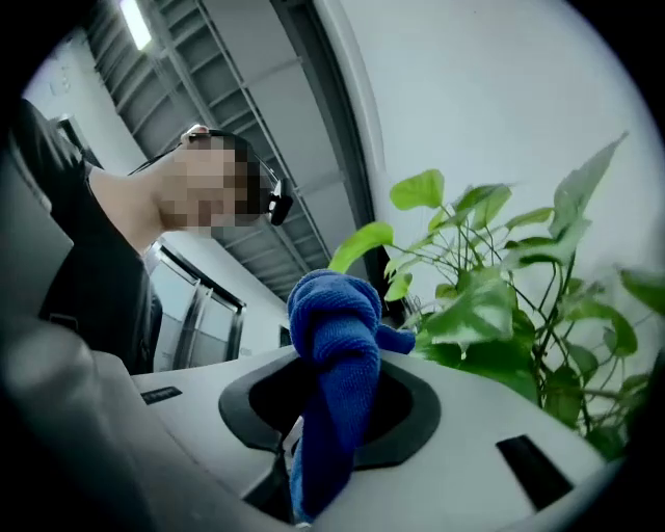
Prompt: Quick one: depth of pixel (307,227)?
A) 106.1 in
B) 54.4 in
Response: A

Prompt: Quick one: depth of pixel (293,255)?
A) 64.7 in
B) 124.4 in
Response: B

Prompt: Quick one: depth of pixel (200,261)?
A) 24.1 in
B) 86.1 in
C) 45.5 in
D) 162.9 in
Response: B

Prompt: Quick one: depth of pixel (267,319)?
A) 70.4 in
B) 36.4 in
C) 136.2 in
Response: C

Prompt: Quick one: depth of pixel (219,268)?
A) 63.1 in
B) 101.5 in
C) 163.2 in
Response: B

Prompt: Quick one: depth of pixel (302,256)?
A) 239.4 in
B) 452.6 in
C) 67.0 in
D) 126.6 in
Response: D

